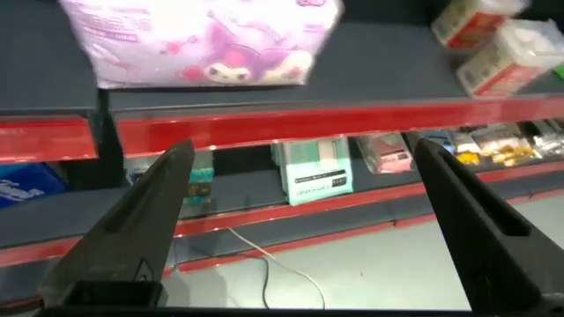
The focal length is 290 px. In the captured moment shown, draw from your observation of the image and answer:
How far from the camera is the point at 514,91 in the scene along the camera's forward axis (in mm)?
407

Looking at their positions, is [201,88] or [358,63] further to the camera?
[358,63]

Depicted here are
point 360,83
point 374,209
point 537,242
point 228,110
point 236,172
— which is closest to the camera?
point 537,242

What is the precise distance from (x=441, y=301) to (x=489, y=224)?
1401 millimetres

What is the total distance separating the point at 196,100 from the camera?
282 millimetres

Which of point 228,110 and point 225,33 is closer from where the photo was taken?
point 225,33

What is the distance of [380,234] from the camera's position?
125.1 cm

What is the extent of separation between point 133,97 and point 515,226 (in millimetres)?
284

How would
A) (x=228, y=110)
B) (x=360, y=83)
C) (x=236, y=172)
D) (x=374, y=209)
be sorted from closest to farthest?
(x=228, y=110) < (x=360, y=83) < (x=236, y=172) < (x=374, y=209)

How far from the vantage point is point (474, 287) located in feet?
0.282

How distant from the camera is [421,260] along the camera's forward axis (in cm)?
125.8

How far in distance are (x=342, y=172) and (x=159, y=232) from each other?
0.661m

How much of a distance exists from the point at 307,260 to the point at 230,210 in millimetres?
586

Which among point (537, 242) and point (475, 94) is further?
point (475, 94)

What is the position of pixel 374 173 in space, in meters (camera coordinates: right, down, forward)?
(0.253, 0.036, 0.813)

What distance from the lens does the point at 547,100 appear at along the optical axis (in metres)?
0.454

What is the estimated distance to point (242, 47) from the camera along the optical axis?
0.775 ft

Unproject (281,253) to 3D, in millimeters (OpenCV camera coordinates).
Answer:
(-5, 334, 1052)

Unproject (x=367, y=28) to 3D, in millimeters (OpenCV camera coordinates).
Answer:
(118, -183, 406)

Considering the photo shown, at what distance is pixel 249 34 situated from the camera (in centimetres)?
22.9

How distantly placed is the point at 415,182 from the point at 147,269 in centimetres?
87.0

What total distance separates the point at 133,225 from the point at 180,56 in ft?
0.610

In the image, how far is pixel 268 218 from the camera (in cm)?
69.4
